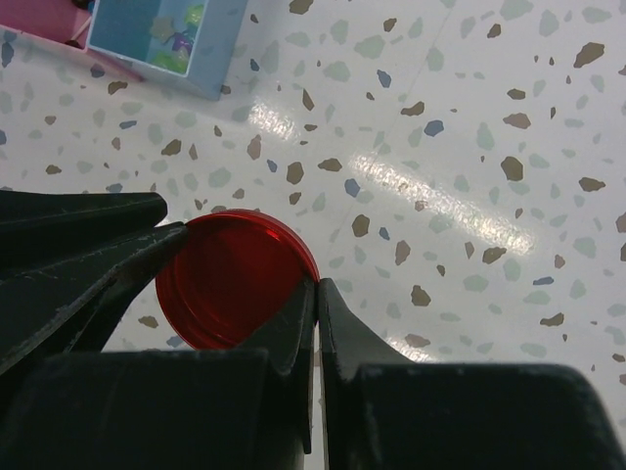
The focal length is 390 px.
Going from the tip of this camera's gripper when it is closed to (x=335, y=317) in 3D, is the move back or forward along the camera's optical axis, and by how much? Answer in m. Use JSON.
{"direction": "back", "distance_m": 0.047}

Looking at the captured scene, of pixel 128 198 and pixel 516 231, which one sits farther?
pixel 516 231

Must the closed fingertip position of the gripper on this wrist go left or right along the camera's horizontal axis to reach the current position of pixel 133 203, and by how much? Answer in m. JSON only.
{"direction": "left", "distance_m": 0.060}

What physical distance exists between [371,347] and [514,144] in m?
0.28

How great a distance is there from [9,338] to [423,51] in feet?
1.06

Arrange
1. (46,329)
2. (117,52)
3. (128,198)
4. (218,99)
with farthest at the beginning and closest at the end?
(218,99) → (117,52) → (128,198) → (46,329)

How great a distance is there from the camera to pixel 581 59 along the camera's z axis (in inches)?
11.63

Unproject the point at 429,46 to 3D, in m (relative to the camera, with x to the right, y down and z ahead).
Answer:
(0.087, -0.156, 0.306)

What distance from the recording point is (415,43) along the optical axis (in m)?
0.31

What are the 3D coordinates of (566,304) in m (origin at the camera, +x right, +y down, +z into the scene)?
(0.201, 0.051, 0.312)

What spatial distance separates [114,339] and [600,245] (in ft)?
1.40

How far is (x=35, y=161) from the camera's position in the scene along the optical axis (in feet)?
1.14

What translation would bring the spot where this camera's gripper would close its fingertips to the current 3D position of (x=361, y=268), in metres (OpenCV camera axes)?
(0.036, 0.006, 0.177)

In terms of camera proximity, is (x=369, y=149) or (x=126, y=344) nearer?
(x=369, y=149)

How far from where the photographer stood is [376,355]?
3.05 inches

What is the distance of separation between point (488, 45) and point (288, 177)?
0.628 ft

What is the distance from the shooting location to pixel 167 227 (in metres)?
0.12

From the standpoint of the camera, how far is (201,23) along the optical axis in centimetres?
25.2

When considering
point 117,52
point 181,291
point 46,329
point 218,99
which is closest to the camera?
point 46,329

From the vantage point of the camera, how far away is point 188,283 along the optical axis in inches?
6.19

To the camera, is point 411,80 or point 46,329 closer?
point 46,329

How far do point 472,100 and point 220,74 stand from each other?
8.09 inches

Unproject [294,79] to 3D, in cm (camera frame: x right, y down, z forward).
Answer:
(-2.1, -13.4, 31.9)

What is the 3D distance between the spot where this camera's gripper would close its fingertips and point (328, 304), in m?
0.04

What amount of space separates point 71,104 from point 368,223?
0.28 meters

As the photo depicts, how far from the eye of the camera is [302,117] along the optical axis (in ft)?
1.05

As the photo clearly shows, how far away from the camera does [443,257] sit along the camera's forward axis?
31.9cm
